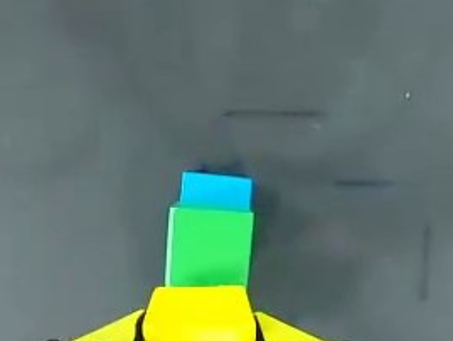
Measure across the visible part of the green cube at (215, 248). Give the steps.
Physical size ≈ 2.9 cm
Edge pixels: (167, 245), (249, 251)
Size in the image = √((249 - 167)² + (251 - 245)²) = 82 px
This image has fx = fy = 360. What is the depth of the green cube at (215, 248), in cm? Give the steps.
Depth = focal length · physical size / size in the image = 360 · 2.9 / 82 = 12.7 cm
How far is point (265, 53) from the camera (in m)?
0.177
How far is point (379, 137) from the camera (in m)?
0.177
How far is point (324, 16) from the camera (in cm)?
17.5
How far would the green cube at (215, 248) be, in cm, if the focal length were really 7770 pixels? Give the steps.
Depth = focal length · physical size / size in the image = 7770 · 2.9 / 82 = 274.8 cm
